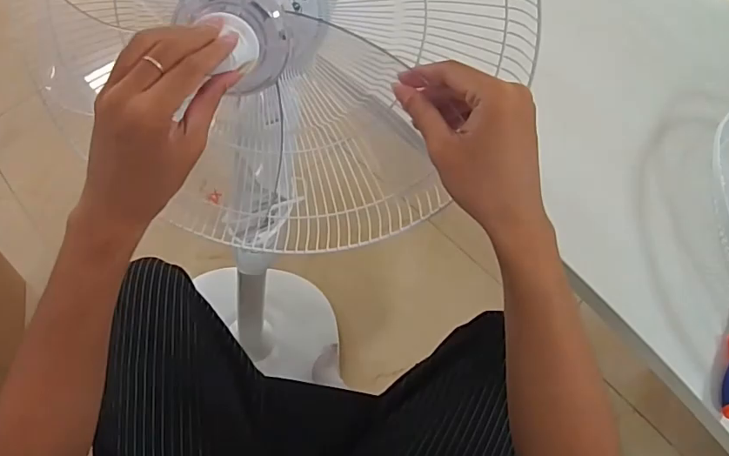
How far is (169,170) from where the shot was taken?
0.993 feet

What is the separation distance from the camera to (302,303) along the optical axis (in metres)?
1.25

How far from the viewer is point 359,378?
125.6cm

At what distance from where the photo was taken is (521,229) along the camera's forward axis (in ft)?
1.08

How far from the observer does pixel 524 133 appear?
329 mm

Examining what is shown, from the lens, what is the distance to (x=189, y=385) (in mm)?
590

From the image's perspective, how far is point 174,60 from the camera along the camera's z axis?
0.951ft

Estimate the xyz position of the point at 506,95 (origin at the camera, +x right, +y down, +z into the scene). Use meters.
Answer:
(0.089, -0.080, 0.315)

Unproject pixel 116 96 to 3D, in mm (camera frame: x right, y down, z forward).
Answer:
(-139, -74, 273)

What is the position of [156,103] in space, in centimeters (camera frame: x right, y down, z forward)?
(-11.4, -6.8, 27.4)

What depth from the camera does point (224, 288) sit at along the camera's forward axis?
1.11 m

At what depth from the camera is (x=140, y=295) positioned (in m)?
0.65
